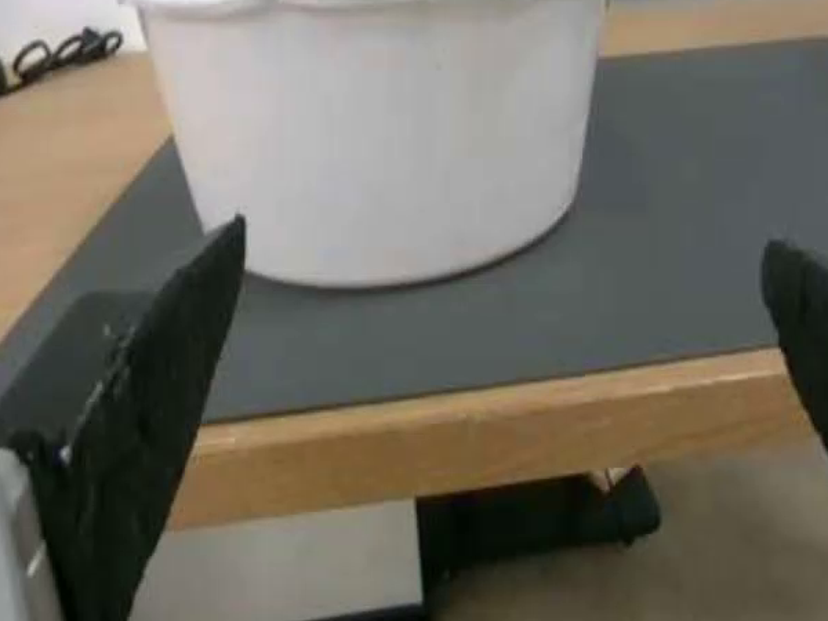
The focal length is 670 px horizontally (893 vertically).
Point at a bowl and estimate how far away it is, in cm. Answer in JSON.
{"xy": [381, 106], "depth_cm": 24.4}
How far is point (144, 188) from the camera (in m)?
0.400
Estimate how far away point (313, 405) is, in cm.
23.2
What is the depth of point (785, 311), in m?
0.119
